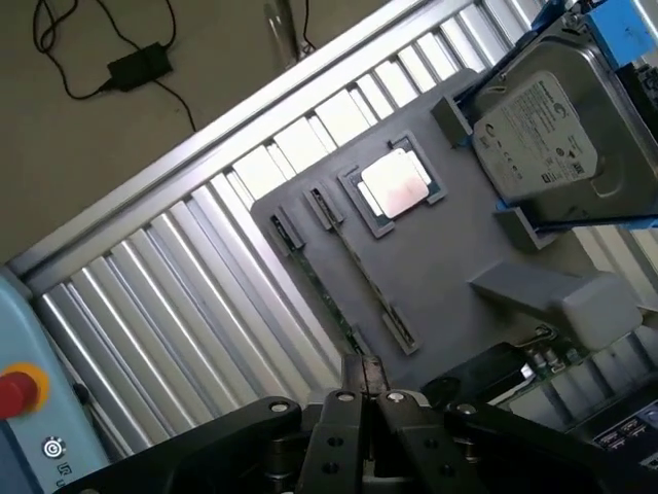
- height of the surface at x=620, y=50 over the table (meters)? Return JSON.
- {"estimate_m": 0.162}
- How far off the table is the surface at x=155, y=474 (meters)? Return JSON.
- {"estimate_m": 0.252}
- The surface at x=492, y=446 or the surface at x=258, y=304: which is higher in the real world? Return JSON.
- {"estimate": "surface at x=492, y=446"}
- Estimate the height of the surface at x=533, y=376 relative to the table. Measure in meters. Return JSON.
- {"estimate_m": 0.081}
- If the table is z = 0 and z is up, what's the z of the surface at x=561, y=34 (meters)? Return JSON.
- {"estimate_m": 0.145}
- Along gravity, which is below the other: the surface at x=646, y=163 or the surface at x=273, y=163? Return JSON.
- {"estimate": "surface at x=273, y=163"}
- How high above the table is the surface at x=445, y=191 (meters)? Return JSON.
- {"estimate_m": 0.019}
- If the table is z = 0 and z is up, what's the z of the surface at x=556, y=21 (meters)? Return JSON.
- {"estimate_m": 0.145}
